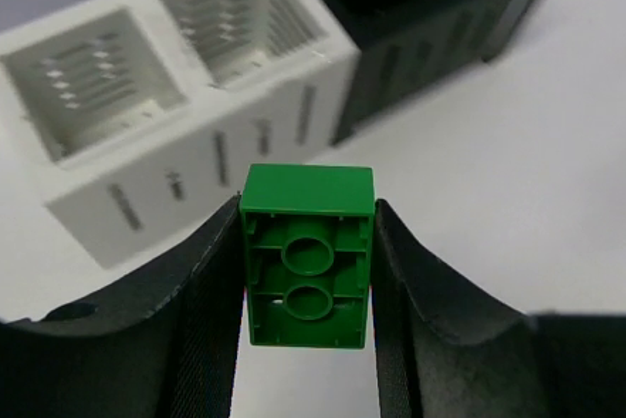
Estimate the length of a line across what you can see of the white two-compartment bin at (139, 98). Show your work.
Actual size ≈ 18.5 cm
Edge pixels: (26, 163), (332, 17)
Size in the image = √((332 - 26)² + (163 - 17)²) = 339 px
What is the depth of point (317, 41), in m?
0.328
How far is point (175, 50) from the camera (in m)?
0.312
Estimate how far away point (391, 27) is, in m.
0.339
